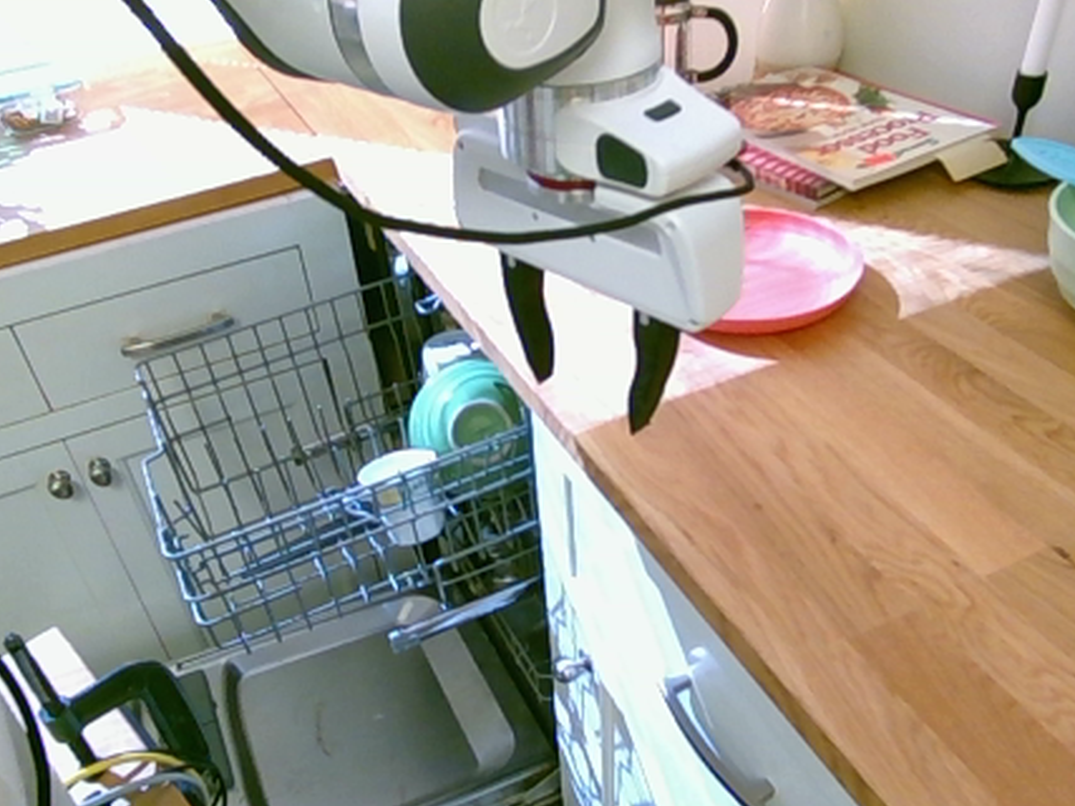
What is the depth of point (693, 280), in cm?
51.0
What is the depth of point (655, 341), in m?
0.571
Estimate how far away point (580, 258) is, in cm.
57.1
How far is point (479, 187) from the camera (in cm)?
60.8
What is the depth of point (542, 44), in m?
0.418
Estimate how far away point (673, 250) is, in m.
0.514
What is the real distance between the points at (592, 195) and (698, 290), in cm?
8.2
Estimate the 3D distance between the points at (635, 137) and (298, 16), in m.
0.167
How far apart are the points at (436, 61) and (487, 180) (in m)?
0.200
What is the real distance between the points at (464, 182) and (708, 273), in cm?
18.6
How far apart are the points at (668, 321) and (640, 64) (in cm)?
14.2
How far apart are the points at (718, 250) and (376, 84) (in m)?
0.190
